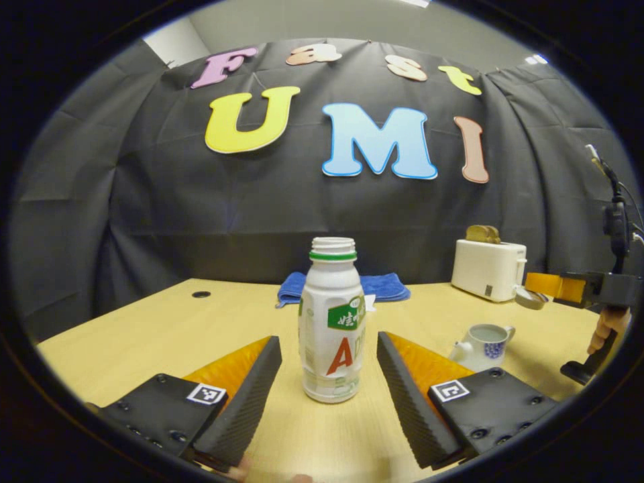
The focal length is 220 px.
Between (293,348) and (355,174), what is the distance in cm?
55.9

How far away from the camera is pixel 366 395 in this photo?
7.18 inches

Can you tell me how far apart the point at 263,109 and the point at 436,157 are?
656mm

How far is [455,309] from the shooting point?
40.8cm

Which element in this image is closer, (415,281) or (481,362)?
(481,362)

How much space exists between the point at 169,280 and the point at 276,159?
0.674m

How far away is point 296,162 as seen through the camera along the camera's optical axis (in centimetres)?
64.1

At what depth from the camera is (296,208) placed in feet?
2.120

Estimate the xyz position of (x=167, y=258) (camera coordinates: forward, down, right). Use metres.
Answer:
(0.691, 0.073, -0.616)

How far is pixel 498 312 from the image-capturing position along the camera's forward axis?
0.343 m

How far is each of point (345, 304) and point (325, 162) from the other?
1.904ft

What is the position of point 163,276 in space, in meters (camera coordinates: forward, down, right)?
(0.697, 0.160, -0.655)

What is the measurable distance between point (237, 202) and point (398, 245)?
539mm

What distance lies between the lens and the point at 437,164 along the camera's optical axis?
60.7 cm

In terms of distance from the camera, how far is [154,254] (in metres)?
0.696

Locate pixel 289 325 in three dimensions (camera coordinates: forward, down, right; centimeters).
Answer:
(38.4, 18.6, -6.4)

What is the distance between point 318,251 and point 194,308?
1.447 feet

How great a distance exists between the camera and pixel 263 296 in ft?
1.798

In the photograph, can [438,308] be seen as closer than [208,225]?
Yes

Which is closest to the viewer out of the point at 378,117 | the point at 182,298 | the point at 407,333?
the point at 407,333

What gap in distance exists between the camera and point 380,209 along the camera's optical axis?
63.2cm

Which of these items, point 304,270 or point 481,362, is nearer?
point 481,362

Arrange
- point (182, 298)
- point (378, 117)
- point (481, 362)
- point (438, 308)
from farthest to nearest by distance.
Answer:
point (378, 117) → point (182, 298) → point (438, 308) → point (481, 362)
